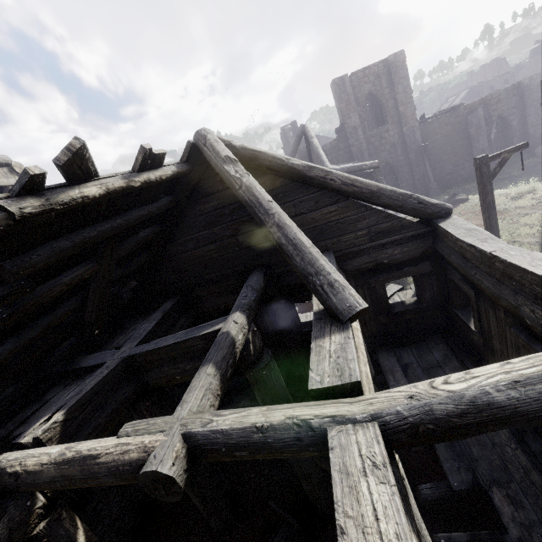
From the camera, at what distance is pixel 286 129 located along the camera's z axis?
31.5 meters

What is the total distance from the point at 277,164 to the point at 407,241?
130 inches

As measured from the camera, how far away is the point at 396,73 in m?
22.5

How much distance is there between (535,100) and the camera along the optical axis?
22.9 meters

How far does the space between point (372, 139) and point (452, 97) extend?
4252 cm

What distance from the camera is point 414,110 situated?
2336 centimetres

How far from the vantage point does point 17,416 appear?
4391 mm

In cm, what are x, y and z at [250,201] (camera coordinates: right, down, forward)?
(-33, -113, 437)

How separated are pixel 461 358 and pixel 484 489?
8.69ft

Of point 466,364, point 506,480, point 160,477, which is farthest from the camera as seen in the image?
point 466,364

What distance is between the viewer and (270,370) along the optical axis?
4.59 metres

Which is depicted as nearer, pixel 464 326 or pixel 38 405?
pixel 38 405

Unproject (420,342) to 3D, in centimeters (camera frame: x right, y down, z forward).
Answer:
(386, 185, 699)

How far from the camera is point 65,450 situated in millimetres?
2846

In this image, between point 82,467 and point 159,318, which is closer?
point 82,467

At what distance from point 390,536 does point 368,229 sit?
17.2 feet

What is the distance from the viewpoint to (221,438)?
7.97 feet

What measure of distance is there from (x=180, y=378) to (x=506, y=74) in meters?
66.0

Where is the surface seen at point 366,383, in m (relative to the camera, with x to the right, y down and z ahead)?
(1.04, 1.22, 2.95)

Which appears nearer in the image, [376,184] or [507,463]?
[507,463]

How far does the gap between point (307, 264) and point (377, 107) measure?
31.1 meters

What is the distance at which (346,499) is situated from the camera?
167cm

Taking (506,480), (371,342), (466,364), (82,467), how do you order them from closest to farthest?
(82,467) → (506,480) → (466,364) → (371,342)
